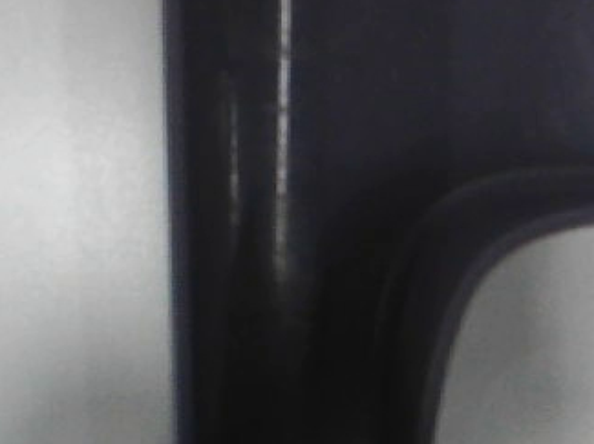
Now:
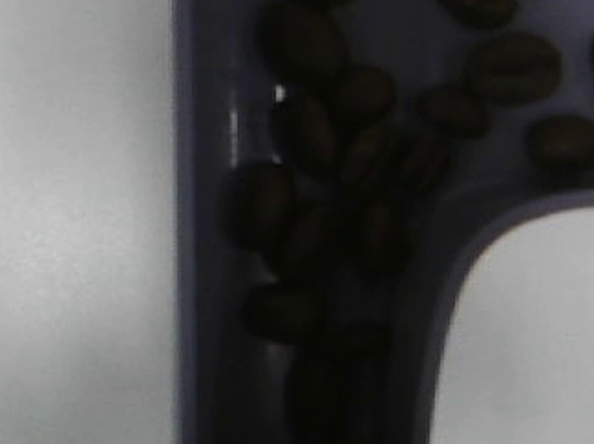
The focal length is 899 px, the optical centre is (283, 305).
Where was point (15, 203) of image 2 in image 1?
[50, 87]
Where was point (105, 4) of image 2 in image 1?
out of view
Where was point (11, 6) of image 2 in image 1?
out of view
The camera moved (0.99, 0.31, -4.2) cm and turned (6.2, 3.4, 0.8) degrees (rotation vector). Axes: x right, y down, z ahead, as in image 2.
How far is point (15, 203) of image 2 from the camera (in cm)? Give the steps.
In image 1: (50, 87)
Lens distortion: small
Corrected for the turn = (50, 87) rotated by (-6.2, -3.4, -0.8) degrees = (-5, 189)
Shift in x = -5 - 15 = -20 px
Pixels from centre = -5 - 283 = -288 px
Depth = (focal length * move right - pixels from centre * move ahead) / shift = (899 * 0.99 - (-288) * (-4.2)) / (-20) = (890.01 - 1209.6) / (-20) = -319.59 / (-20) = 16.0 cm
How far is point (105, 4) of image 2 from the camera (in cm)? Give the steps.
In image 1: out of view, so can't triangulate
Estimated depth ≈ 15.0 cm
